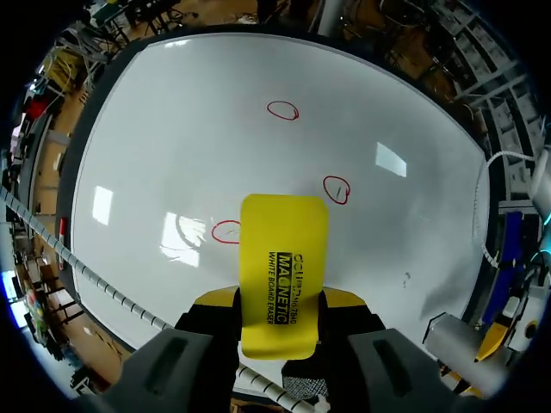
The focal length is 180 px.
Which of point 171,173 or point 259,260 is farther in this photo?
point 171,173

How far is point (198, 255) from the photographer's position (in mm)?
185

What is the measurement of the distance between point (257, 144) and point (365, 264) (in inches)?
7.33

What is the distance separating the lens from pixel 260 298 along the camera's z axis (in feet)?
0.286

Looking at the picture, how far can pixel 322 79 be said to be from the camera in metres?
0.196

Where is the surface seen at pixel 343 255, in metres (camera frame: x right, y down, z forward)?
(0.072, 0.051, 0.192)

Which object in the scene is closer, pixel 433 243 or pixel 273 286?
pixel 273 286

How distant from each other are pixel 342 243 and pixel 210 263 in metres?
0.149

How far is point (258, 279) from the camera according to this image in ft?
0.290

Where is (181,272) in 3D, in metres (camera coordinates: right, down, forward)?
(-0.117, 0.073, 0.184)

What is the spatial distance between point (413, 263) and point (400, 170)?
0.130 metres

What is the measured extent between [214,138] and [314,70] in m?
0.169

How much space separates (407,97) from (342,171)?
20.3 centimetres

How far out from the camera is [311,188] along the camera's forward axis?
0.630 ft

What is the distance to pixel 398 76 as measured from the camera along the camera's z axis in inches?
7.96

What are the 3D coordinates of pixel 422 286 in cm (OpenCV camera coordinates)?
(21.8, 11.7, 19.6)

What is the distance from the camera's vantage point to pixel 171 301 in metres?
0.182

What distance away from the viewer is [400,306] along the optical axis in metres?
0.194

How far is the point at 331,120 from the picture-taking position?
0.195 metres

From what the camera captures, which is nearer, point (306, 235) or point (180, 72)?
point (306, 235)

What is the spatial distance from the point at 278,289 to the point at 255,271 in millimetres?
15
